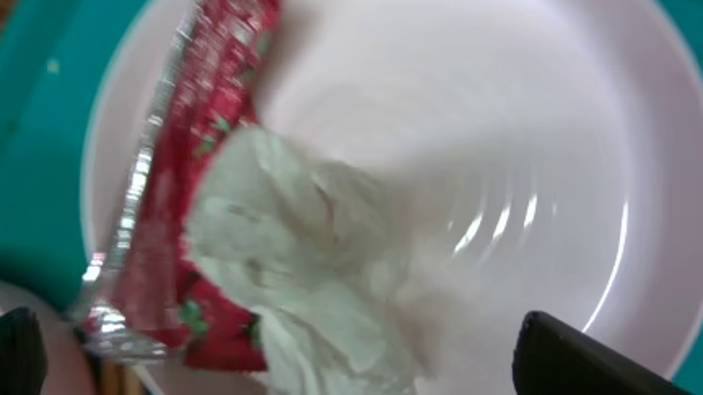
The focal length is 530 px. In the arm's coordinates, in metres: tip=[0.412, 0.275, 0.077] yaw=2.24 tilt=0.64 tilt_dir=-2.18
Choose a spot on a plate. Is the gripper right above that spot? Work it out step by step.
Plate: pixel (493, 99)
Going straight down, the gripper lands at: (329, 297)
Offset right in the picture: about 0.054 m
Offset up in the picture: about 0.063 m
Picture right, in the arm's axes = (cos(yaw), sin(yaw)) = (cos(2.24), sin(2.24)) = (-0.620, 0.784)
Picture up, in the arm's axes = (-sin(yaw), cos(yaw)) = (-0.784, -0.620)
Move = offset right * picture right + offset up * picture up = 0.054 * (-0.620, 0.784) + 0.063 * (-0.784, -0.620) = (-0.083, 0.003) m
New position = tip + move = (0.412, 0.275) + (-0.083, 0.003) = (0.329, 0.278) m
Distance to move = sqrt((-0.083)^2 + 0.003^2) = 0.083 m
Lined up (within 0.02 m)? 0.083 >= 0.02, so no
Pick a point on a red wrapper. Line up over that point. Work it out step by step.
Red wrapper: pixel (209, 99)
Going straight down, the gripper lands at: (329, 297)
Offset right in the picture: about -0.035 m
Offset up in the picture: about 0.062 m
Picture right, in the arm's axes = (cos(yaw), sin(yaw)) = (cos(2.24), sin(2.24)) = (-0.620, 0.784)
Picture up, in the arm's axes = (-sin(yaw), cos(yaw)) = (-0.784, -0.620)
Move = offset right * picture right + offset up * picture up = -0.035 * (-0.620, 0.784) + 0.062 * (-0.784, -0.620) = (-0.027, -0.066) m
New position = tip + move = (0.412, 0.275) + (-0.027, -0.066) = (0.385, 0.209) m
Distance to move = sqrt((-0.027)^2 + (-0.066)^2) = 0.071 m
Already lined up (within 0.02 m)? 0.071 >= 0.02, so no
